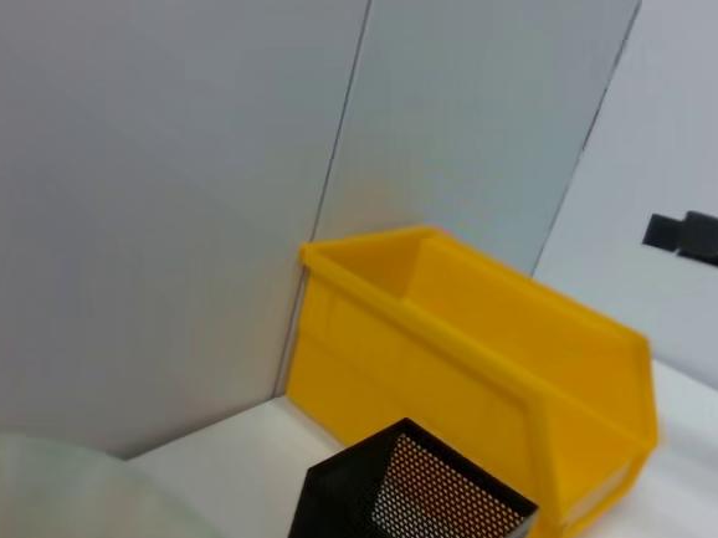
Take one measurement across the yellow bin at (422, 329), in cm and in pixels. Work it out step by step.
Physical span ~ 24.5 cm
Edges: (306, 266), (632, 481)
Span in pixels = sqrt((632 - 306)**2 + (481 - 266)**2) = 391 px
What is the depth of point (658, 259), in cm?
74.3
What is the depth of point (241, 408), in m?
0.512
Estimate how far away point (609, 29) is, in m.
0.675
